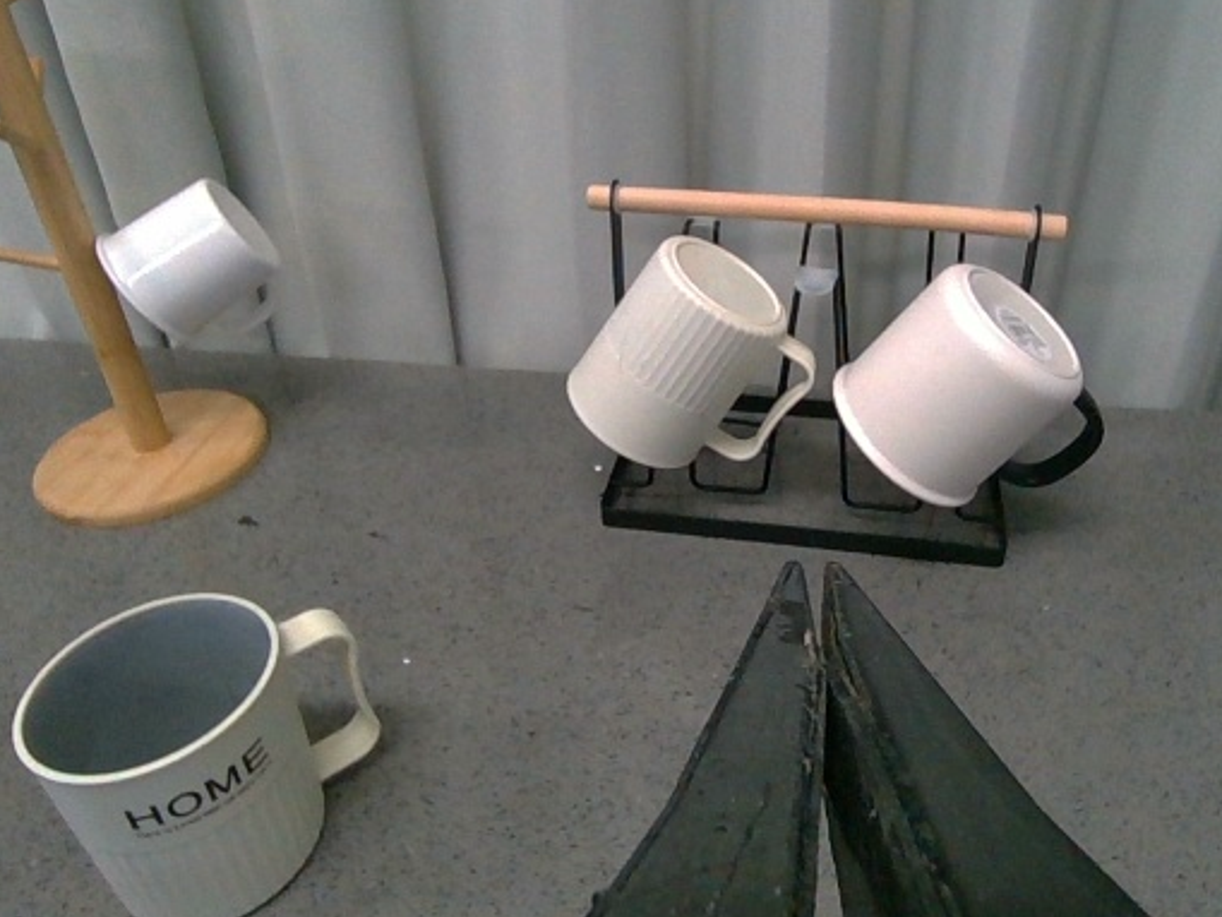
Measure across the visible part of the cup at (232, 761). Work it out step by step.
Physical size ≈ 11.7 cm
Edge pixels: (125, 612), (304, 862)
Apparent size = √((304 - 125)² + (862 - 612)²) = 307 px
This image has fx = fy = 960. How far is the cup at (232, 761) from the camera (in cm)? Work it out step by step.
Depth = focal length × physical size / apparent size = 960 × 11.7 / 307 = 36.6 cm
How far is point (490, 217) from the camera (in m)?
0.642
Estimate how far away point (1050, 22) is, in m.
0.548
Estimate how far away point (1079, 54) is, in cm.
57.8
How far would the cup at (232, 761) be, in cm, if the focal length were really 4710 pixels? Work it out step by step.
Depth = focal length × physical size / apparent size = 4710 × 11.7 / 307 = 179.5 cm
